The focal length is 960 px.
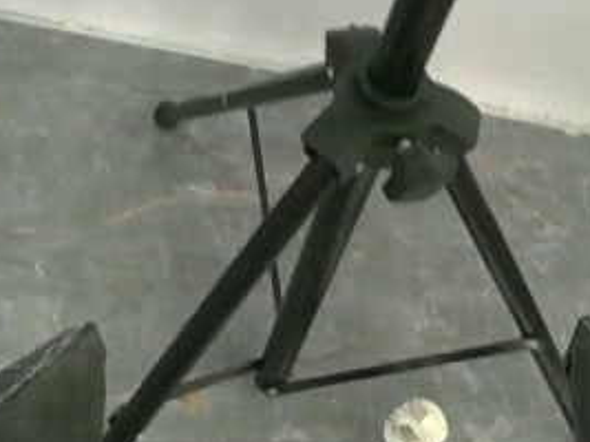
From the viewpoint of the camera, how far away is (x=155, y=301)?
0.580 metres

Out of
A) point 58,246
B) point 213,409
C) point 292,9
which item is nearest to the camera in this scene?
point 213,409

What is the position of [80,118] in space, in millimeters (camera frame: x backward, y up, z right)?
(-646, 68, -141)

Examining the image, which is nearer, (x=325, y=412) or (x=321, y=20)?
(x=325, y=412)

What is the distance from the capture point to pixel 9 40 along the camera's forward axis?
2.205ft

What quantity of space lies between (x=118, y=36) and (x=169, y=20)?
0.124 ft

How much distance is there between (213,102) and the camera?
626mm

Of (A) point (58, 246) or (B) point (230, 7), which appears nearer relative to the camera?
(A) point (58, 246)

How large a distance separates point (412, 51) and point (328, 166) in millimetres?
50

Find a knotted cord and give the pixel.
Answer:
[412, 425]

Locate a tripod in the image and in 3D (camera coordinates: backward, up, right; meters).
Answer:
(383, 135), at (-0.332, 0.029, 0.031)

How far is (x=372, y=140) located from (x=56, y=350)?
216 millimetres

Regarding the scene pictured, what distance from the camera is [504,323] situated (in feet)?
2.025

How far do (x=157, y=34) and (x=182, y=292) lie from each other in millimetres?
212

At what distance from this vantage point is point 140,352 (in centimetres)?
56.0

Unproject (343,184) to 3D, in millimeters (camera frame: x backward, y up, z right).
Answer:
(-349, 13, 18)

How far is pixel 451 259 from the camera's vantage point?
0.639m

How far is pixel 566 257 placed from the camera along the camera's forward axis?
2.161 feet

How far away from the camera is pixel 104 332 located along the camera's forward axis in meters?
0.563
